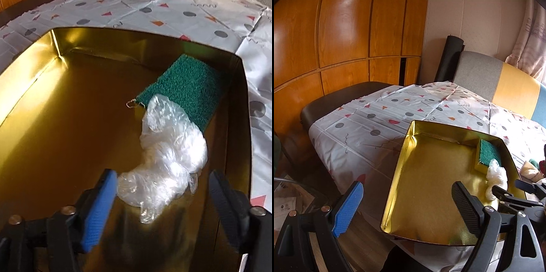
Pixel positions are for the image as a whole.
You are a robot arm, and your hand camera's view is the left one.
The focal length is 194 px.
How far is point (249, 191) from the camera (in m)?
0.114
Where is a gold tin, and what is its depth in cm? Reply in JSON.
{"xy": [7, 103], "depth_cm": 19.0}
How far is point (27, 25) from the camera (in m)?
0.350
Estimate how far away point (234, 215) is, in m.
0.072
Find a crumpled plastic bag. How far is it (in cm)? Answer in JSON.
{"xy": [164, 154], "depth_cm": 13.2}
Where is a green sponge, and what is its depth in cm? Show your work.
Location: (189, 88)
Opposite edges: (158, 76), (217, 106)
Span in pixels = √((217 − 158)² + (106 − 76)²) = 66 px
True span ≈ 6.8 cm
Depth = focal length × true span ÷ span in pixels = 194 × 6.8 ÷ 66 = 20.0 cm
